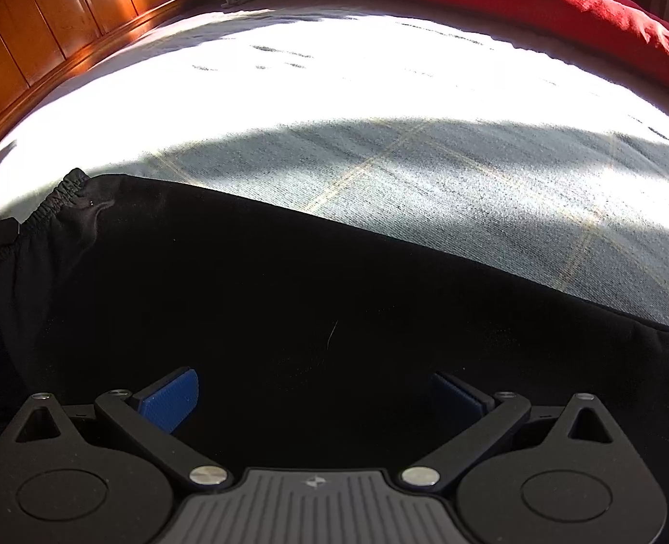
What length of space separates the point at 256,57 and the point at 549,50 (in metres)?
0.44

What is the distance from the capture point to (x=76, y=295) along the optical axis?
218 millimetres

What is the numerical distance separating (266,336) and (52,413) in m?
0.13

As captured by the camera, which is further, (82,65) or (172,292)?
(82,65)

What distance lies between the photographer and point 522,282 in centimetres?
17.1

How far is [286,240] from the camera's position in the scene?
20.7 cm

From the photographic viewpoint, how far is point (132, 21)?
2.381 ft

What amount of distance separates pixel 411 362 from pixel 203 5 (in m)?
1.18

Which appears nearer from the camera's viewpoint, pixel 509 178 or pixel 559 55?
pixel 509 178

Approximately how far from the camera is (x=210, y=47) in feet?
1.64

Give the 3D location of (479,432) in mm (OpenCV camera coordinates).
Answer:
(33, 36, 71)

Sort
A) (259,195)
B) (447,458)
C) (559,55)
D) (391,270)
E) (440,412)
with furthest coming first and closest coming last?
(559,55), (259,195), (391,270), (440,412), (447,458)

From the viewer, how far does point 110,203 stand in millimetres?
252

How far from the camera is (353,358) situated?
17.2cm

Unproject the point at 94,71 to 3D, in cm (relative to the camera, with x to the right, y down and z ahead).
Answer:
(-55.9, -48.9, 61.4)

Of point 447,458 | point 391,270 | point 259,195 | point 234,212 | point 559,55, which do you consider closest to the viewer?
point 447,458

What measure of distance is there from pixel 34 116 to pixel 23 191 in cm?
41.7

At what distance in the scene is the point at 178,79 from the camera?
0.43 m

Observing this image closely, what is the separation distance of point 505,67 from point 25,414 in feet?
1.65

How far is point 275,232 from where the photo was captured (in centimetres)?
21.1

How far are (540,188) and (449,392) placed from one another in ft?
0.64

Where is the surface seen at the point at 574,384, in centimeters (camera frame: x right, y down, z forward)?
(12.2, 5.5, 14.6)

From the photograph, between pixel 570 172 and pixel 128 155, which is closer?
pixel 570 172
